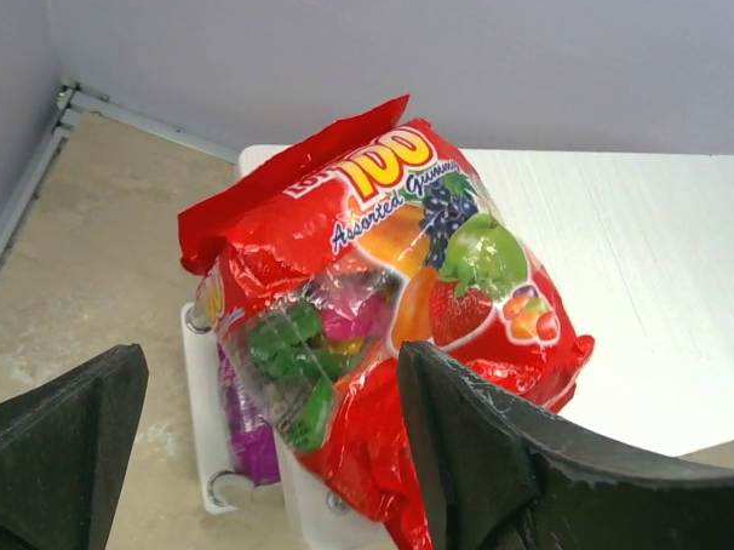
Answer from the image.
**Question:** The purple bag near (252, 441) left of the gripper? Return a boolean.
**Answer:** true

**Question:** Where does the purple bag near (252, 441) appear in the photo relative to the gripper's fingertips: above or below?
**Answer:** below

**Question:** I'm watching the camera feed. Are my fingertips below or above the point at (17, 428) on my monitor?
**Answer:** above

